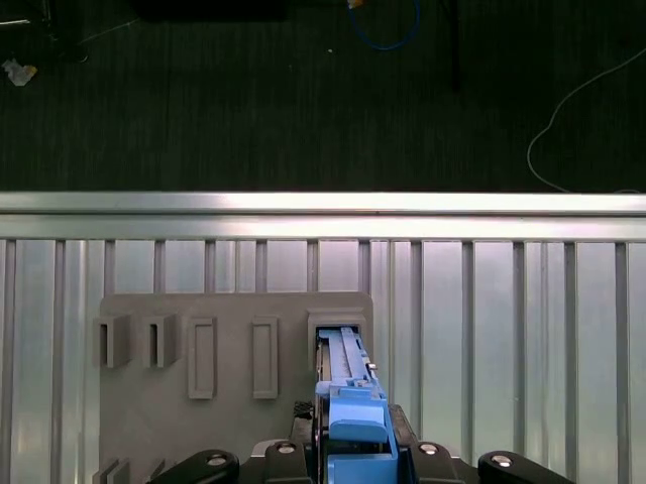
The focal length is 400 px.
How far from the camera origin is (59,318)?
308 millimetres

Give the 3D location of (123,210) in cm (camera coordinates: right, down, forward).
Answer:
(-15.5, -2.9, 30.8)

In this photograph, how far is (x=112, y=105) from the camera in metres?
1.139

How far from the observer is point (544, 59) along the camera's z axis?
44.50 inches

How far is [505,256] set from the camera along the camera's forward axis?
0.308m

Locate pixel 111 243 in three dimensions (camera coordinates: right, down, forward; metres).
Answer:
(-0.165, -0.003, 0.310)

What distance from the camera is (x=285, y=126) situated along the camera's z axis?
1.135 metres

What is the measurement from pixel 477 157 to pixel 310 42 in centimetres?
58.0

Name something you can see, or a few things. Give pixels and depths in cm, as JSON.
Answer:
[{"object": "disk", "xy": [348, 398], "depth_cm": 13.2}]

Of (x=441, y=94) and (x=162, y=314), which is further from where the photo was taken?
(x=441, y=94)

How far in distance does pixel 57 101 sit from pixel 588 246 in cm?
134.6

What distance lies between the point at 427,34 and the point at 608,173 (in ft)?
2.144

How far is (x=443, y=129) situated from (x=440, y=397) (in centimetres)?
97.0

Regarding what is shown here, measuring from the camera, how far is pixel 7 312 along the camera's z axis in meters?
0.308

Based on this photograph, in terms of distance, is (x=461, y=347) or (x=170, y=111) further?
(x=170, y=111)

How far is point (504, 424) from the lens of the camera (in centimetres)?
30.6

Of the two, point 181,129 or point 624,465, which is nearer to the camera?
point 624,465

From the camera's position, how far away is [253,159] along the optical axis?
1.136 meters
